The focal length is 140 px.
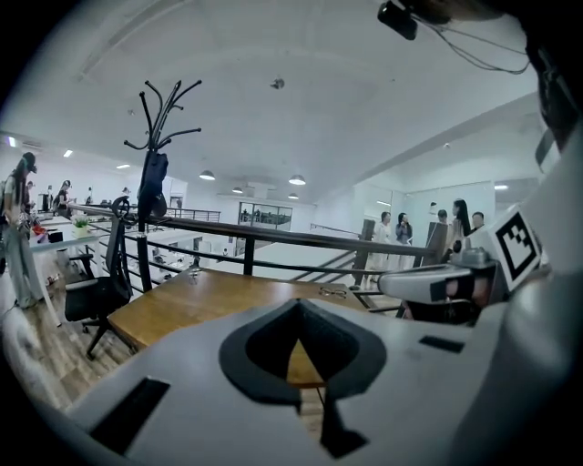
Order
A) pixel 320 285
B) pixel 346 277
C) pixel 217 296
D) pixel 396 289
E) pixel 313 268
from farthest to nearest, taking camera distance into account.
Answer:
1. pixel 346 277
2. pixel 313 268
3. pixel 320 285
4. pixel 217 296
5. pixel 396 289

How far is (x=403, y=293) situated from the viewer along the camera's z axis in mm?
117

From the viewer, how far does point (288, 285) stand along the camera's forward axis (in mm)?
748

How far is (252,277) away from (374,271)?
887 millimetres

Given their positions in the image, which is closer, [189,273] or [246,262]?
[189,273]

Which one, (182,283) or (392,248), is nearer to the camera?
(182,283)

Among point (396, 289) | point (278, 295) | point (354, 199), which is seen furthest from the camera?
point (354, 199)

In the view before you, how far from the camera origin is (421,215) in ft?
9.051

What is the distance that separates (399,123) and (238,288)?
2702 mm

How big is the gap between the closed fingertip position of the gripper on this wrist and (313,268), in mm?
857

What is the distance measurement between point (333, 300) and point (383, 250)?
571mm

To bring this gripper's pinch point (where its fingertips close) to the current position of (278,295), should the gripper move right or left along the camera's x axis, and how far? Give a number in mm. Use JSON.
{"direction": "left", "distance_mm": 81}

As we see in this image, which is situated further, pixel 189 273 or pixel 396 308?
pixel 396 308

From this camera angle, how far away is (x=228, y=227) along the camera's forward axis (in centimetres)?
84.4

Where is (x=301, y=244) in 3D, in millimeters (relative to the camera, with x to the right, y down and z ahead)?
(56, 81, 889)

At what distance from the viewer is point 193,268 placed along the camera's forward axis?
0.731 metres

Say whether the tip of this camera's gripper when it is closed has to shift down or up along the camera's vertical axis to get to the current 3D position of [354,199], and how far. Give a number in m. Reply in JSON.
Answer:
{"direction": "up", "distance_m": 0.921}

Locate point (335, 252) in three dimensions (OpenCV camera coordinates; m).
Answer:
(0.801, 0.390, 2.523)

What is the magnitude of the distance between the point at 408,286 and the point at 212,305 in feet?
2.004

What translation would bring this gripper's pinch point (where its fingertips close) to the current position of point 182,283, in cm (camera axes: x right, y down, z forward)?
(-55.8, 20.4, 44.2)

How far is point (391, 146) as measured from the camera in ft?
5.369

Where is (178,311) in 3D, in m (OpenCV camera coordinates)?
(-0.420, 0.292, 0.372)

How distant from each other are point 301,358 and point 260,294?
360mm

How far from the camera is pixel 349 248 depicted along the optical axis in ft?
2.945

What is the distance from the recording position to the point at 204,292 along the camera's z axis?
53.1cm

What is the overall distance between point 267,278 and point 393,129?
8.506 ft

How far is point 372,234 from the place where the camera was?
2350 mm
